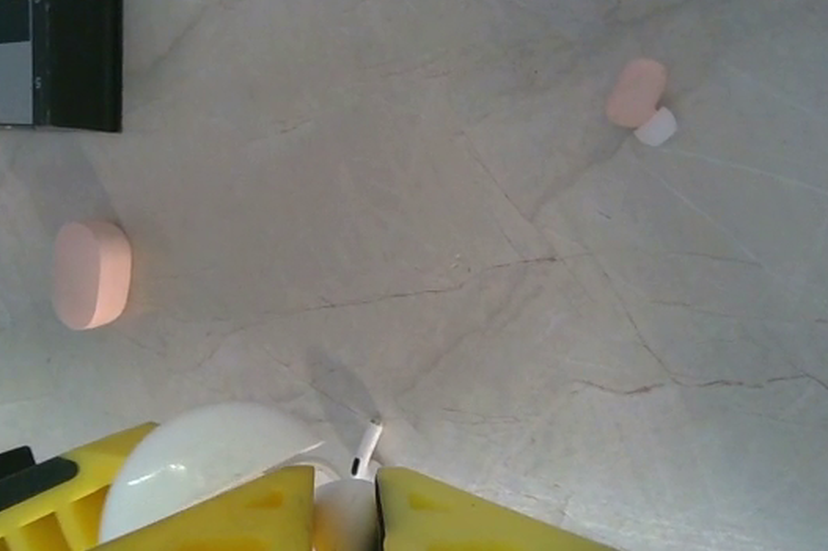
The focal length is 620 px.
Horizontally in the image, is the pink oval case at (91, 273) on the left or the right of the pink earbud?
left
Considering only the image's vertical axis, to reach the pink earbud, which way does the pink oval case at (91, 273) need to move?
up
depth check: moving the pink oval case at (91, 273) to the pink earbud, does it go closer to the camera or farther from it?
closer
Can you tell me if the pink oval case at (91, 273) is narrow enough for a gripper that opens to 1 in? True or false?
false
